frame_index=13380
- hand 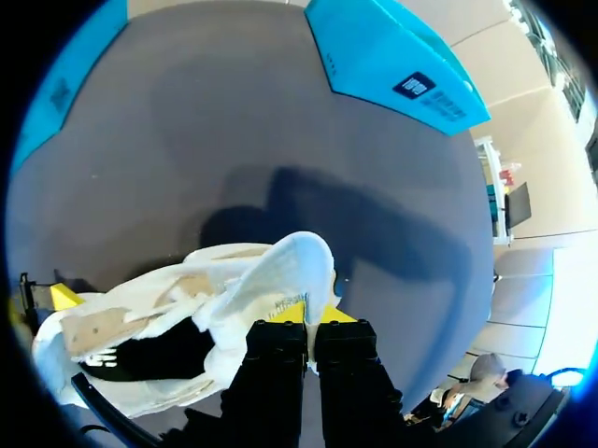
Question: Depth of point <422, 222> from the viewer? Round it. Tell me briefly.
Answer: About 27 centimetres from the camera.

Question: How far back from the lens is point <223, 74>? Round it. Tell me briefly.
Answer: Roughly 16 centimetres.

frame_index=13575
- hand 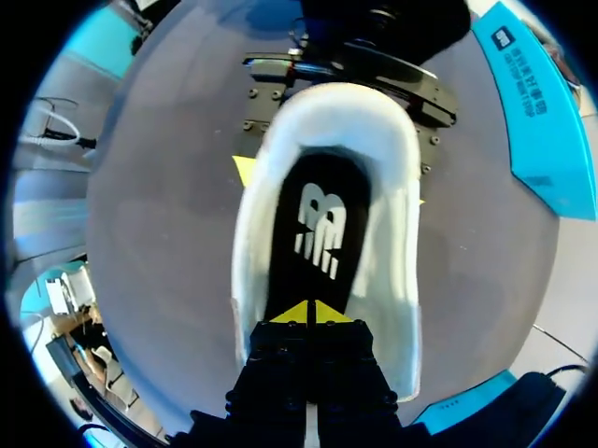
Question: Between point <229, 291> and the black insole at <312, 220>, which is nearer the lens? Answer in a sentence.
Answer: That's the black insole at <312, 220>.

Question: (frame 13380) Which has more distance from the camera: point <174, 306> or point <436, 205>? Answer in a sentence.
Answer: Point <436, 205> lies farther out.

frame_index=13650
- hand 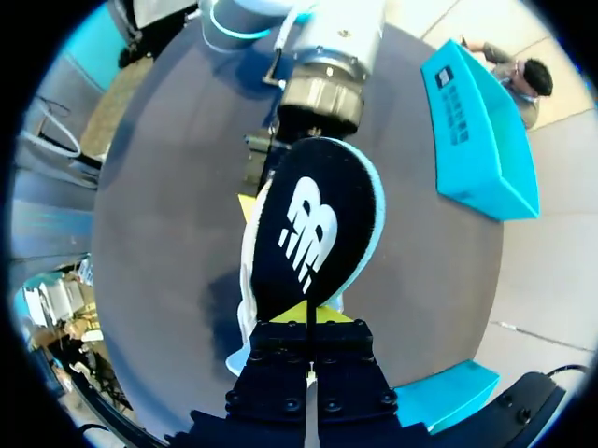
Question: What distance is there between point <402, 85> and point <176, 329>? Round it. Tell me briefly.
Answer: Estimated: 63 centimetres.

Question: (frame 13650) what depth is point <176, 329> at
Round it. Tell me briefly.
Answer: Roughly 22 centimetres.

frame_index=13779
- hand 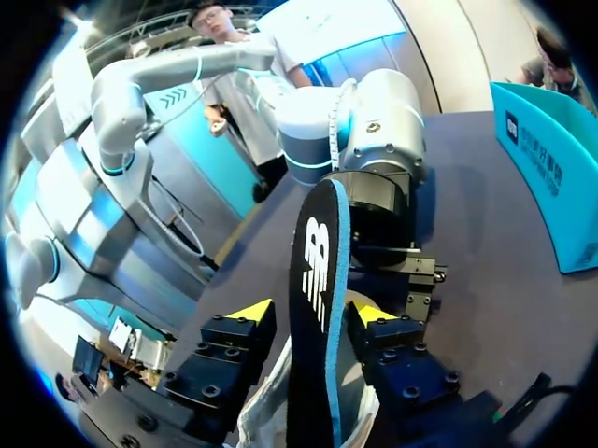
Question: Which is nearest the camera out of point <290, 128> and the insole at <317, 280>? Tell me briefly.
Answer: The insole at <317, 280>, it seems.

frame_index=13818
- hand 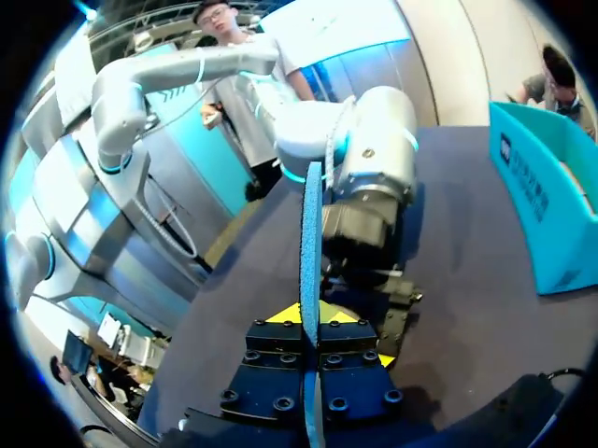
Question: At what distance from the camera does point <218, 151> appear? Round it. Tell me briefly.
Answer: Estimated at 220 centimetres.

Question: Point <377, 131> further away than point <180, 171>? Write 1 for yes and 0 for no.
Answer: 0

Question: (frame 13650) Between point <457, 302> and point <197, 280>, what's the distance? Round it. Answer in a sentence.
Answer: The distance is about 49 centimetres.

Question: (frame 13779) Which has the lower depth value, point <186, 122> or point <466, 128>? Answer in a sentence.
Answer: That's point <466, 128>.

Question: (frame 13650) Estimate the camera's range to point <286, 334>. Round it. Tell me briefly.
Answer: About 8 centimetres.

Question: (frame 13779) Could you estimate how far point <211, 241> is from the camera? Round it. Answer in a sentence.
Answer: Its depth is about 217 centimetres.

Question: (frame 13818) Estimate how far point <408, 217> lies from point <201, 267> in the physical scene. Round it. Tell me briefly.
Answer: roughly 128 centimetres

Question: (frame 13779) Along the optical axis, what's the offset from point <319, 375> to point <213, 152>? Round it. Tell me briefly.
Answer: 206 centimetres, approximately.

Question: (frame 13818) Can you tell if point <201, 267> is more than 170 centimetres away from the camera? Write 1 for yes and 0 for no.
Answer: 0

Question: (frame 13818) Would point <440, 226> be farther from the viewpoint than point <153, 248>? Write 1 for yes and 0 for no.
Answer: 0

